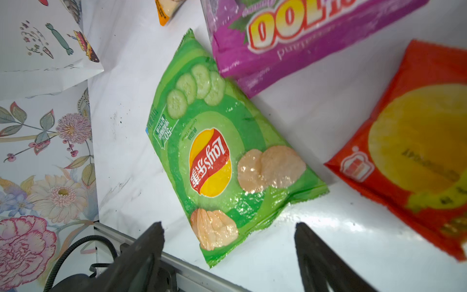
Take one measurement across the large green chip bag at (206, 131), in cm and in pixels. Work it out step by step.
Physical size ≈ 22.4 cm
Edge pixels: (166, 69), (267, 226)
Apparent size = sqrt((267 - 166)^2 + (226 - 69)^2) = 187 px
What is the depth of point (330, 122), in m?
0.14
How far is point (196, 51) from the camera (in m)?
0.20
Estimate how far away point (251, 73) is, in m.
0.14
